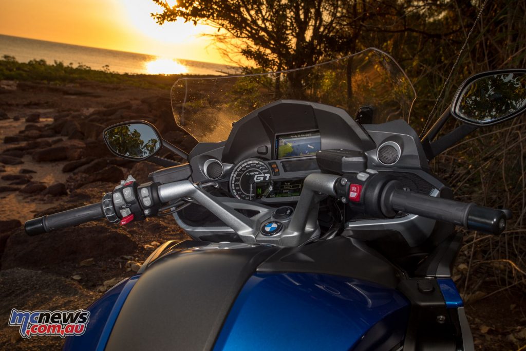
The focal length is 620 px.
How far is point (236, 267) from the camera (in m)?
0.89
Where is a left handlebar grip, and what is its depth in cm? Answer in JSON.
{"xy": [63, 219], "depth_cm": 105.9}
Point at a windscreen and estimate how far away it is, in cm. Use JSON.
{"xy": [299, 84], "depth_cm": 132.3}
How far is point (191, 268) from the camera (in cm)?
90.8
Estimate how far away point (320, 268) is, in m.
0.93
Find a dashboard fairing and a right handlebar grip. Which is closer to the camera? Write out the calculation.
Dashboard fairing: pixel (296, 169), depth: about 127.3 cm
Right handlebar grip: pixel (450, 211), depth: about 83.7 cm
Compare the depths: 83.7 < 127.3
Closer: right handlebar grip
